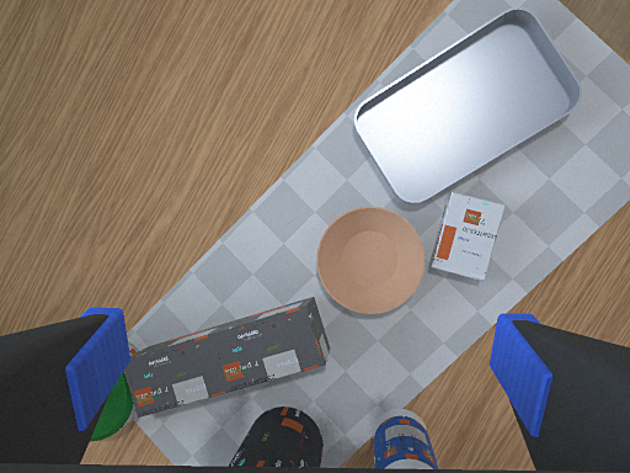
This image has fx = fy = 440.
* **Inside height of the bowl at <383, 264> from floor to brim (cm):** 1.8
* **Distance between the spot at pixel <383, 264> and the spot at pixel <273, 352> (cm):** 11.5
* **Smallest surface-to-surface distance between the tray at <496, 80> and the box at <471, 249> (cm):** 0.5
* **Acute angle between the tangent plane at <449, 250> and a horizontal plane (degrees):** 0
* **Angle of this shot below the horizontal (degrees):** 83
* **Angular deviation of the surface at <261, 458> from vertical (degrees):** 0
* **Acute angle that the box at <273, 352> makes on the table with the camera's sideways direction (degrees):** 18
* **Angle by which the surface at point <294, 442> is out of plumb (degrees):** 0
